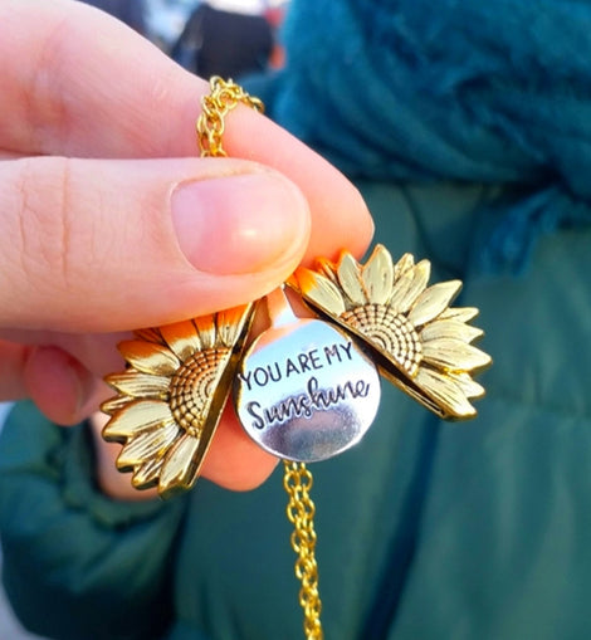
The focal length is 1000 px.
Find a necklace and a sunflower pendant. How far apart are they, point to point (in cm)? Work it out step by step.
Necklace: at (291, 369), depth ≈ 11.5 cm
Sunflower pendant: at (404, 326), depth ≈ 11.9 cm
Offset across the image ≈ 1.4 cm
Depth offset = 11.9 − 11.5 = 0.4 cm
Total distance = √(offset across the image² + depth offset²) = √(1.4² + 0.4²) = 1.5 cm
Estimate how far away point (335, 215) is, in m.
0.127
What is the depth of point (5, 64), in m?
0.137
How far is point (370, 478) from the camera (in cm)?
16.2
